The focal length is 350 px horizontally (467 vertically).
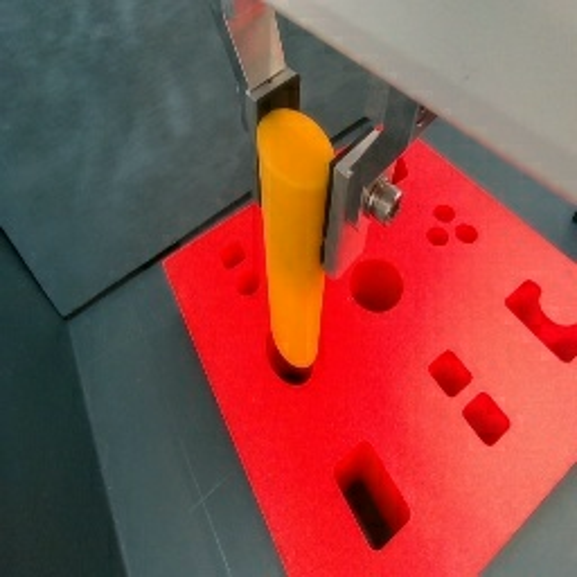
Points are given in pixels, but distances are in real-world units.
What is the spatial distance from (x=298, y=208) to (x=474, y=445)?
13.9cm

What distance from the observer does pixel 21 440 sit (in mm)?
200

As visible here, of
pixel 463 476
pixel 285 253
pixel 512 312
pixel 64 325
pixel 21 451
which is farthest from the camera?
pixel 64 325

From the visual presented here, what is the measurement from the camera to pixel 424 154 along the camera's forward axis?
0.298m

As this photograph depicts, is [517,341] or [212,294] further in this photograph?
[212,294]

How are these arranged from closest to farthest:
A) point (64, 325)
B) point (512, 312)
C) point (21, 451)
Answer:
point (21, 451) → point (512, 312) → point (64, 325)

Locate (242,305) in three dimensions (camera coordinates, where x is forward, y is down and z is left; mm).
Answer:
(241, 7, 27)

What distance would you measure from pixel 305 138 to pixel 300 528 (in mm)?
136

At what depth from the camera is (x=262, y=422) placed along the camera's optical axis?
0.200 metres

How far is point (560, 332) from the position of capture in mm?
211

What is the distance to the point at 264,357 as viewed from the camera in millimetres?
220

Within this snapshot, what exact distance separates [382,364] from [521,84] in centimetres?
16.5

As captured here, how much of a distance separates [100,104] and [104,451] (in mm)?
225

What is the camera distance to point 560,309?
0.698 ft

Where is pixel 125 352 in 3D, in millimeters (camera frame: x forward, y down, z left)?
(295, 39, 131)

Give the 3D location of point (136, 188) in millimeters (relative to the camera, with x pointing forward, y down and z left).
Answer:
(329, -72, 136)

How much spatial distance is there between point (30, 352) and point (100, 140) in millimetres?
152

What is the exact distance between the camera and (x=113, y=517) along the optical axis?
9.13 inches

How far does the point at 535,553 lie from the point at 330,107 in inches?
13.47

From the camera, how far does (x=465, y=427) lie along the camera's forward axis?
0.186 m

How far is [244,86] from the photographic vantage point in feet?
0.419

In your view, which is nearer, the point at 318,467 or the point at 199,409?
the point at 318,467

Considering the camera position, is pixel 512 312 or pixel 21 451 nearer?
pixel 21 451
